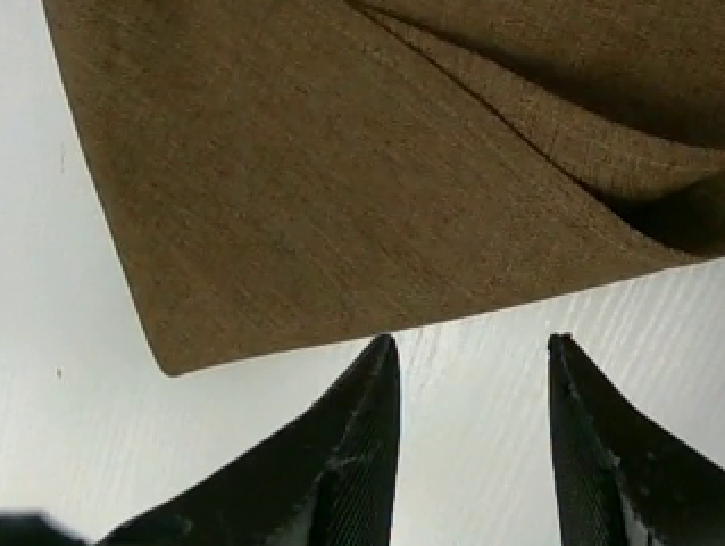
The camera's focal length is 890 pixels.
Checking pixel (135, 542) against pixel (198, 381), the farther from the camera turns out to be pixel (198, 381).
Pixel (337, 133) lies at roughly 31 cm from the camera.
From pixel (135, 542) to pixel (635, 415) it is 6 cm.
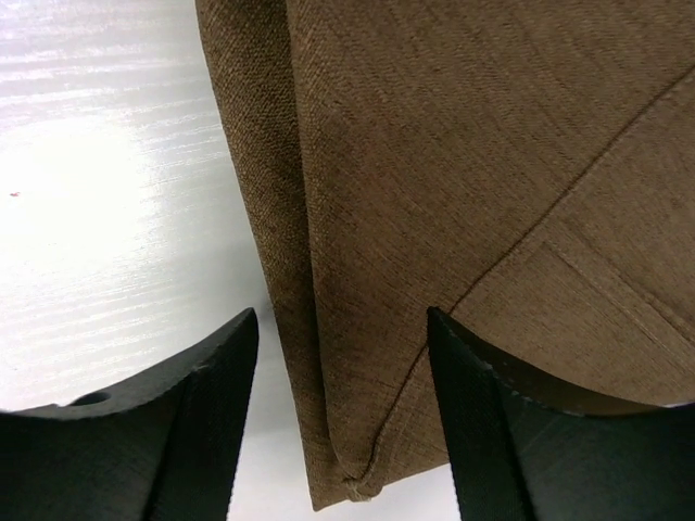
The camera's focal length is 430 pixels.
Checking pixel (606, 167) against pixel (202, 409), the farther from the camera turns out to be pixel (606, 167).
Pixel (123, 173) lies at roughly 12 cm from the camera.
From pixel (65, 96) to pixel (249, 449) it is 14 cm.
